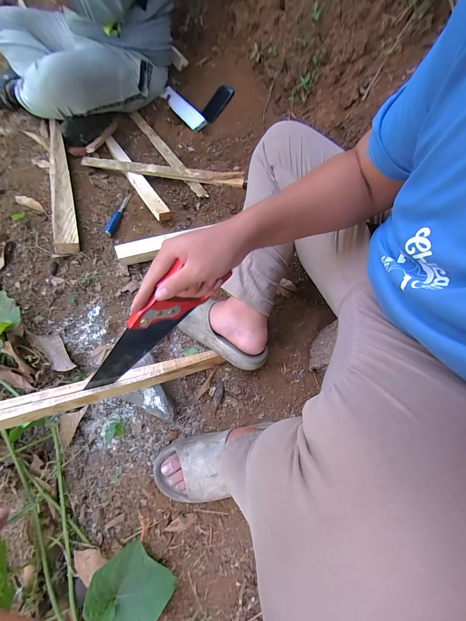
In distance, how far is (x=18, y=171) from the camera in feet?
3.006

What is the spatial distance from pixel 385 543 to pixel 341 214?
0.375 metres

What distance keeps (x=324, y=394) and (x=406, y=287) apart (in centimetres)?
13.0

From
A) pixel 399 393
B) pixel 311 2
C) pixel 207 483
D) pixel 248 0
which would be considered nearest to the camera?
pixel 399 393

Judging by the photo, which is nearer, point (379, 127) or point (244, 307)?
point (379, 127)

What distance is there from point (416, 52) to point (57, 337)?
4.244ft

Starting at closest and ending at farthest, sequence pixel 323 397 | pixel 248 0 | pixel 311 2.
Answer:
pixel 323 397, pixel 311 2, pixel 248 0

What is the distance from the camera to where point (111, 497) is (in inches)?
21.06

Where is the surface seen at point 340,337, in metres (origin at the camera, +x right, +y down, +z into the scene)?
(0.175, 0.044, 0.414)

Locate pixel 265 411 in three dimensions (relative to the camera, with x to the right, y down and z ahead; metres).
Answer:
(0.076, 0.241, 0.607)

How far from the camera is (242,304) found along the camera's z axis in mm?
559

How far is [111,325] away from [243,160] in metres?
0.777

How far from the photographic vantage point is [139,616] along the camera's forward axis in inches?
17.70

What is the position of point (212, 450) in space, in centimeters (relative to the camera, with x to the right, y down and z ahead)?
(-4.0, 27.4, 49.7)

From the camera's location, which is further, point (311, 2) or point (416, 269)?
point (311, 2)

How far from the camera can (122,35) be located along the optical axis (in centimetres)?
96.7

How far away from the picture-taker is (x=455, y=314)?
19.0cm

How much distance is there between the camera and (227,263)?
12.50 inches

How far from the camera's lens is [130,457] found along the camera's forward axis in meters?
0.555

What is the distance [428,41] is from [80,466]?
4.726 feet

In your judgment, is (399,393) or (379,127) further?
(379,127)

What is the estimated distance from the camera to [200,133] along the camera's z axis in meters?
1.018

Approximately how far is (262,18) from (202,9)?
0.954 feet
